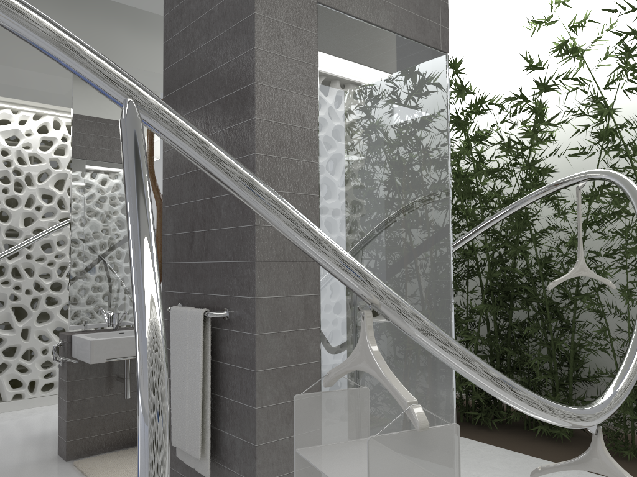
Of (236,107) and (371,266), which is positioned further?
(371,266)

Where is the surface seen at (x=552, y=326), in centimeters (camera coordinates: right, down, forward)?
(209, 79, 493)

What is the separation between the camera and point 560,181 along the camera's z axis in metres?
3.11

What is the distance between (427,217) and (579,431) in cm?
343

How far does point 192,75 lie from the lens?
2440mm

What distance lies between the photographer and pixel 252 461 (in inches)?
79.1

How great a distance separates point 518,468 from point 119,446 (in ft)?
9.35

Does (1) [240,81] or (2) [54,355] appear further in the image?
(2) [54,355]

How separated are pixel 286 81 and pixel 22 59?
4471mm

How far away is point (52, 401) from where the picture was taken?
5.86 m

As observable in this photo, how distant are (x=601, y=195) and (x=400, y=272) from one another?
2.68 metres

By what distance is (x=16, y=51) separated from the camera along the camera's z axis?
5.41 m

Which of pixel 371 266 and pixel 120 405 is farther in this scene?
pixel 120 405

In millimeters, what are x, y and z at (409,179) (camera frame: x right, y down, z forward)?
(427, -277, 2601)

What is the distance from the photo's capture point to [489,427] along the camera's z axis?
16.3 ft

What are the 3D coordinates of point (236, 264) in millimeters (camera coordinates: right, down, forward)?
(-318, 102, 2126)

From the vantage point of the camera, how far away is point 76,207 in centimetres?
394

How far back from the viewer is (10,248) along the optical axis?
15.9 ft

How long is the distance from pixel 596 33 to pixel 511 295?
2.58 meters

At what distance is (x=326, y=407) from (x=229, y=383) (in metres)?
0.89

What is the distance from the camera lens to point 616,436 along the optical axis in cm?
442

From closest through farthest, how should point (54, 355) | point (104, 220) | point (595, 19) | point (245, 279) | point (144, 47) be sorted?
point (245, 279) → point (54, 355) → point (104, 220) → point (595, 19) → point (144, 47)

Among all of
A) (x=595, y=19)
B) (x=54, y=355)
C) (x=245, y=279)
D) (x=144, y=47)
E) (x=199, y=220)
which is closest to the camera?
(x=245, y=279)
